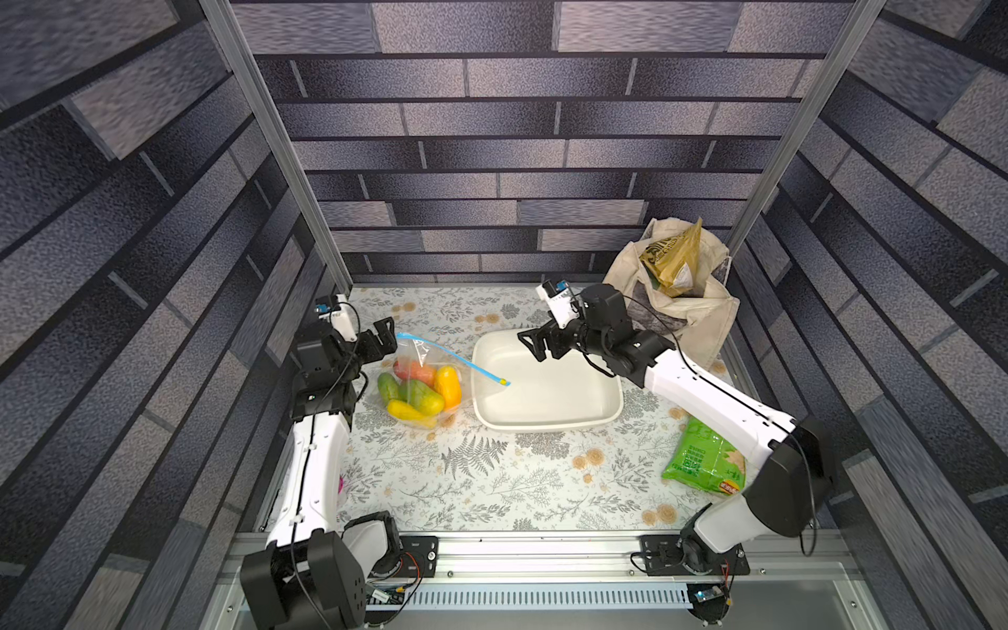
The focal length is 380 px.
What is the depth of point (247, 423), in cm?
80.7
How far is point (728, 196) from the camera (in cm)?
103.8
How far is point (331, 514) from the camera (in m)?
0.447
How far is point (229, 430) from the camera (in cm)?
75.8
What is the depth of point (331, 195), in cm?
102.2
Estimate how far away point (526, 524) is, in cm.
79.5
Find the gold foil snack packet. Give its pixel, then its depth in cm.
(669, 261), 94.8 cm
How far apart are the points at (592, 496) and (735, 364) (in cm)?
60.0
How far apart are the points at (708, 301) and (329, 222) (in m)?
1.030
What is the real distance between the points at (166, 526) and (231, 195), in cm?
60.1
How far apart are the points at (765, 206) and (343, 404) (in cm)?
111.1
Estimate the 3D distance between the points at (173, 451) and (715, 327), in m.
1.121
